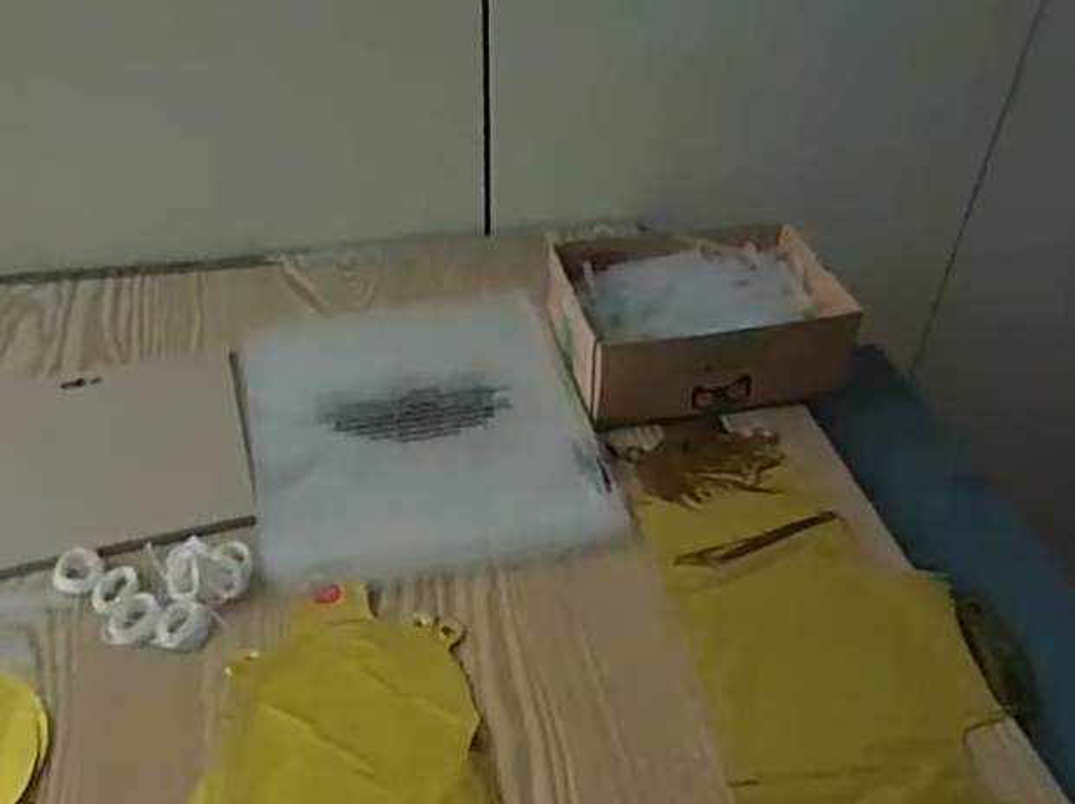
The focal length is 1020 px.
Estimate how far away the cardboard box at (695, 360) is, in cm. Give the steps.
Edges: (557, 343), (857, 301)
True size ≈ 20.9 cm
Size in pixels = √((857 − 557)² + (343 − 301)²) = 303 px
Distance = focal length × true size / size in pixels = 1020 × 20.9 / 303 = 70.4 cm
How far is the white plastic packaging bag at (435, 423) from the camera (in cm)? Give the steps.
Edges: (258, 549), (621, 492)
True size ≈ 23.9 cm
Size in pixels = √((621 − 258)² + (549 − 492)²) = 367 px
Distance = focal length × true size / size in pixels = 1020 × 23.9 / 367 = 66.4 cm
